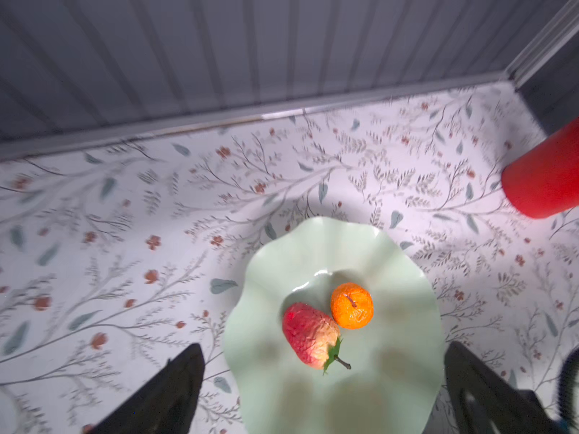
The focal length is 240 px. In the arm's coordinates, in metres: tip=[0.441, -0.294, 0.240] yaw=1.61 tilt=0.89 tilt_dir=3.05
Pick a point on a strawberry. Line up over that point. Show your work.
Strawberry: pixel (310, 329)
Where the gripper would land: (294, 341)
Offset right in the picture ≈ 0.015 m
Offset up in the picture ≈ 0.010 m
Picture right, in the arm's axes = (cos(yaw), sin(yaw)) = (cos(1.61), sin(1.61)) = (-0.039, 0.999)
Picture up, in the arm's axes = (-sin(yaw), cos(yaw)) = (-0.999, -0.039)
Move = offset right · picture right + offset up · picture up = 0.015 · (-0.039, 0.999) + 0.010 · (-0.999, -0.039) = (-0.011, 0.015) m
Goal = tip + move = (0.441, -0.294) + (-0.011, 0.015) = (0.430, -0.279) m
Distance to move = √((-0.011)² + 0.015²) = 0.019 m
Already lined up (within 0.02 m)? 0.019 < 0.02, so yes
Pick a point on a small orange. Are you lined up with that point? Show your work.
Small orange: pixel (351, 300)
Where the gripper would land: (294, 341)
Offset right in the picture ≈ 0.063 m
Offset up in the picture ≈ 0.039 m
Picture right, in the arm's axes = (cos(yaw), sin(yaw)) = (cos(1.61), sin(1.61)) = (-0.039, 0.999)
Picture up, in the arm's axes = (-sin(yaw), cos(yaw)) = (-0.999, -0.039)
Move = offset right · picture right + offset up · picture up = 0.063 · (-0.039, 0.999) + 0.039 · (-0.999, -0.039) = (-0.041, 0.061) m
Goal = tip + move = (0.441, -0.294) + (-0.041, 0.061) = (0.400, -0.233) m
Distance to move = √((-0.041)² + 0.061²) = 0.073 m
Lined up (within 0.02 m)? 0.073 ≥ 0.02, so no
